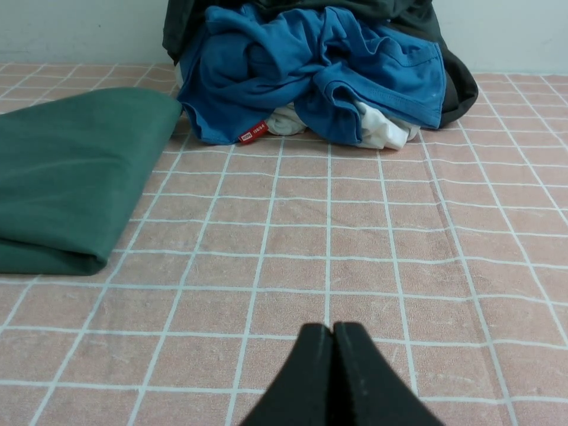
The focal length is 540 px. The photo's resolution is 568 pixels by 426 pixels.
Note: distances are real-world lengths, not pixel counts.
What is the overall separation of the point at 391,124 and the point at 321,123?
6.6cm

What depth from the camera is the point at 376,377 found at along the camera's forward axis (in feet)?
0.290

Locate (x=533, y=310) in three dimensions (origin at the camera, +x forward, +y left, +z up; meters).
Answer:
(0.334, -0.159, -0.062)

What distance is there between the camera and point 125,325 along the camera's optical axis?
0.329m

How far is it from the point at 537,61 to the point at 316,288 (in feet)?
1.754

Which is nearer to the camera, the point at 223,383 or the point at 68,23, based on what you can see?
the point at 223,383

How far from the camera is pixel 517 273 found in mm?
364

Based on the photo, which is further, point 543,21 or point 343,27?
point 543,21

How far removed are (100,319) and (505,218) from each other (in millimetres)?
308

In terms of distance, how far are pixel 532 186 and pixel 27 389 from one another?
410 mm

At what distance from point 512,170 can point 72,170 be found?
37.6cm

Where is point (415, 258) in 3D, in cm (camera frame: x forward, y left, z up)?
(37.8, -9.4, -3.3)

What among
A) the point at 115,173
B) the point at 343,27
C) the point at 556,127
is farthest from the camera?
the point at 556,127

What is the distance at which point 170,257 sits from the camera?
0.385 metres

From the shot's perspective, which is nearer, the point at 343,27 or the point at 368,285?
the point at 368,285

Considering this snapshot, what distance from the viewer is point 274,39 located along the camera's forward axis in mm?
477

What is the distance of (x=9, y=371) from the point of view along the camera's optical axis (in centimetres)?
30.3

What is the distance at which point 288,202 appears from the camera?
1.452 ft

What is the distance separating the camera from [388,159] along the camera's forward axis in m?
0.505

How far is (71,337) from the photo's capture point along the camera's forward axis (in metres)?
0.322

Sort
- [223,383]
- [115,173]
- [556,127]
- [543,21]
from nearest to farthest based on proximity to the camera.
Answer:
[223,383], [115,173], [556,127], [543,21]

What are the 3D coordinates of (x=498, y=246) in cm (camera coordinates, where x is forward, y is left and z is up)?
(39.0, -15.9, -2.5)

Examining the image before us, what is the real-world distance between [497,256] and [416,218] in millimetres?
70
